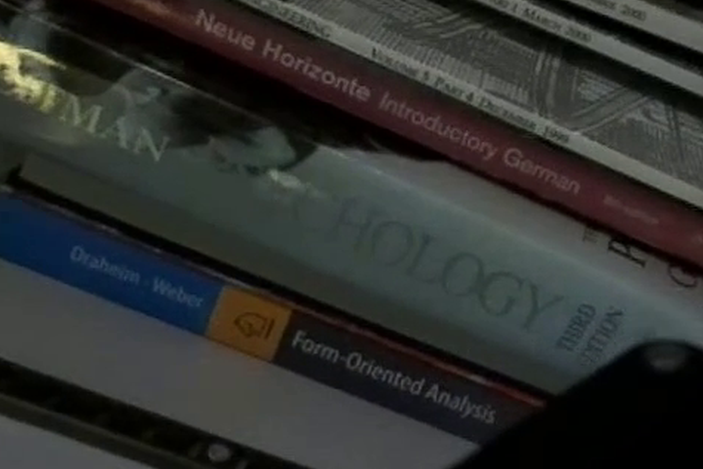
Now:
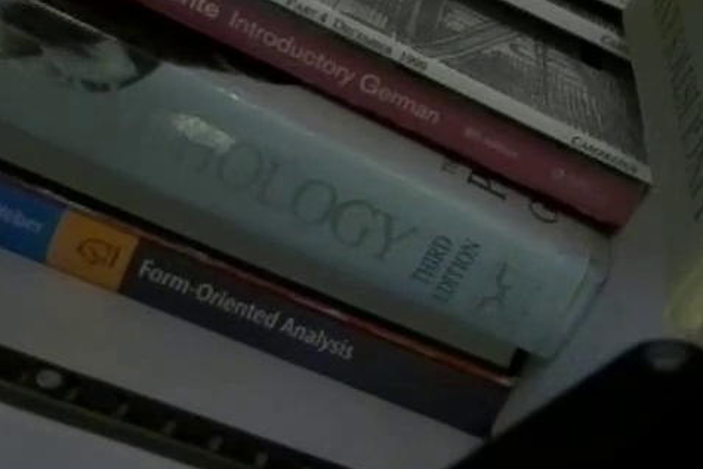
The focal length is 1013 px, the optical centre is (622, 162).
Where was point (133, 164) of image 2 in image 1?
[292, 243]
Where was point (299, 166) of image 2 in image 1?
[448, 241]
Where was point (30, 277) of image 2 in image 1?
[191, 350]
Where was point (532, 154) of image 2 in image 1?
[671, 221]
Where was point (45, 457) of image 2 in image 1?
out of view
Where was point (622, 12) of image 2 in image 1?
out of view
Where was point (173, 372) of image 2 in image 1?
[328, 441]
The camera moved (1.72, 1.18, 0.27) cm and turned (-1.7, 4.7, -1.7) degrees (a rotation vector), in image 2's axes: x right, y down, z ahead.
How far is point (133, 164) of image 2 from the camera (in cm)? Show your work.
Same point in image 1: (292, 243)
Lens distortion: small
Without the rotation = (292, 243) rotated by (1.7, -4.7, 1.7) degrees = (196, 203)
Parallax in x = 196 - 133 = 63 px
Pixels from centre = 196 - 622 = -426 px
Depth = (focal length * move right - pixels from centre * move ahead) / parallax = (1013 * 1.72 - (-426) * 0.27) / 63 = (1742.36 - (-115.02)) / 63 = 1857.38 / 63 = 29.5 cm
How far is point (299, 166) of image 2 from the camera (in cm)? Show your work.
Same point in image 1: (448, 241)
Lens distortion: small
Without the rotation = (448, 241) rotated by (1.7, -4.7, 1.7) degrees = (360, 205)
Parallax in x = 360 - 299 = 61 px
Pixels from centre = 360 - 622 = -262 px
Depth = (focal length * move right - pixels from centre * move ahead) / parallax = (1013 * 1.72 - (-262) * 0.27) / 61 = (1742.36 - (-70.74)) / 61 = 1813.1 / 61 = 29.7 cm
